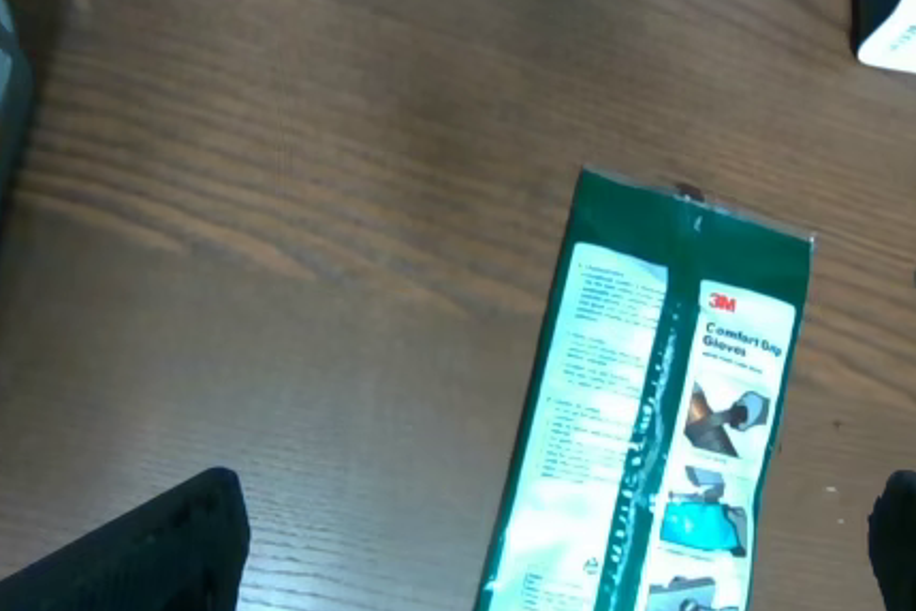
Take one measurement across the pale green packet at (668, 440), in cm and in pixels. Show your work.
Physical span ≈ 12.8 cm
Edges: (527, 407), (764, 463)
Apparent span = √((764 − 527)² + (463 − 407)²) = 244 px
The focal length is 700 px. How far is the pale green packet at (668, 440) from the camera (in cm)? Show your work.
Depth = focal length × physical span / apparent span = 700 × 12.8 / 244 = 36.7 cm
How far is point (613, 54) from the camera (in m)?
0.39
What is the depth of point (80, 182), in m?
0.32
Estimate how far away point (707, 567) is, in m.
0.35
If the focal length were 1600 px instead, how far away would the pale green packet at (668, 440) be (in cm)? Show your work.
Depth = focal length × physical span / apparent span = 1600 × 12.8 / 244 = 83.9 cm
